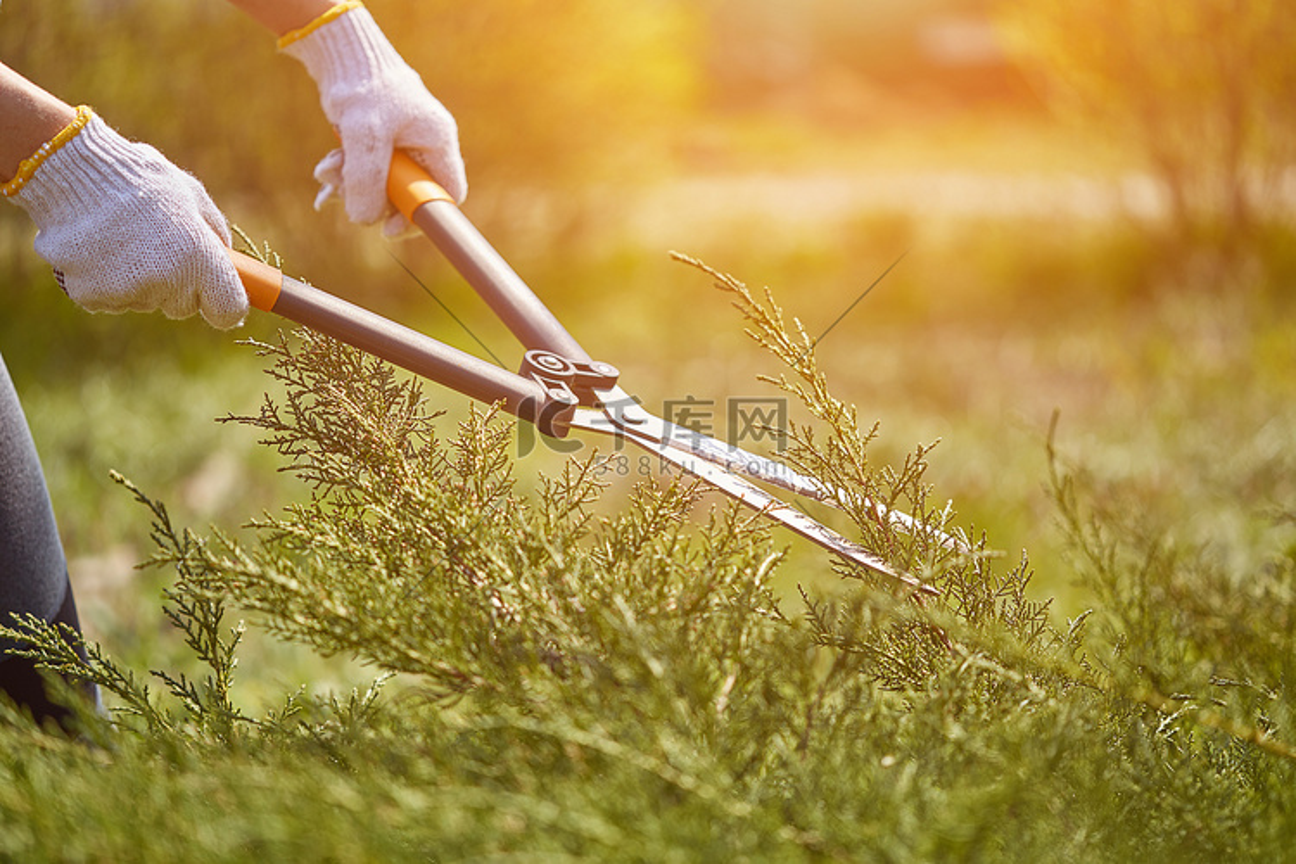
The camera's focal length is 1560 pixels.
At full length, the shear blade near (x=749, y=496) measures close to 23.8 cm.
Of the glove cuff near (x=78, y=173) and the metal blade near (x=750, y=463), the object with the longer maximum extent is the metal blade.
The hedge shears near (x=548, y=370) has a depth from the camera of 103.8 cm.
